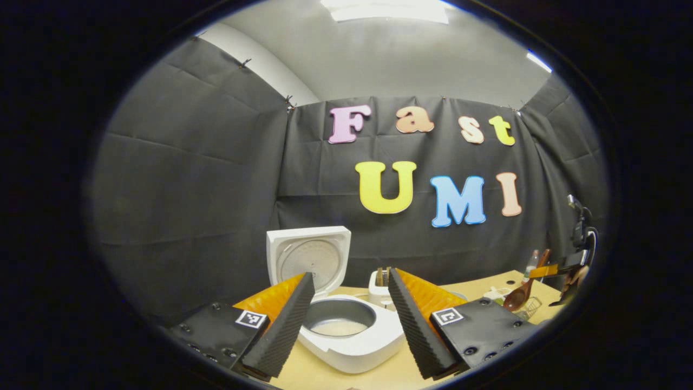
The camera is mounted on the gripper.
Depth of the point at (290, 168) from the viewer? Roughly 115 cm.
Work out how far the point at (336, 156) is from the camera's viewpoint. The camera is 108 cm from the point at (336, 156).
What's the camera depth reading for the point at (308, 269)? It's roughly 45 cm from the lens.
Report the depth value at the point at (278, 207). I'd say 111 cm.
